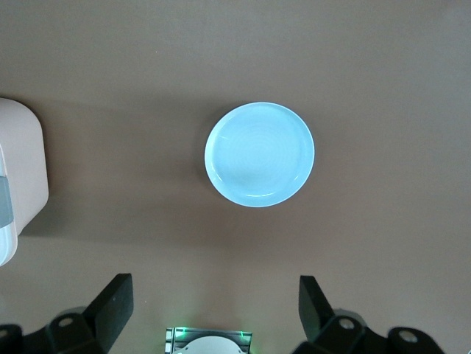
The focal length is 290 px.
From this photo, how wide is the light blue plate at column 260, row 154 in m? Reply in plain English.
The light blue plate at column 260, row 154 is approximately 0.185 m in width.

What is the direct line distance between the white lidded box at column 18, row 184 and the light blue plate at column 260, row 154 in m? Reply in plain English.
Measured in 3D, the distance from the white lidded box at column 18, row 184 to the light blue plate at column 260, row 154 is 0.358 m.

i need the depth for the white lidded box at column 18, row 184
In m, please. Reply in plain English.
From where the picture was taken, the white lidded box at column 18, row 184 is about 0.387 m away.

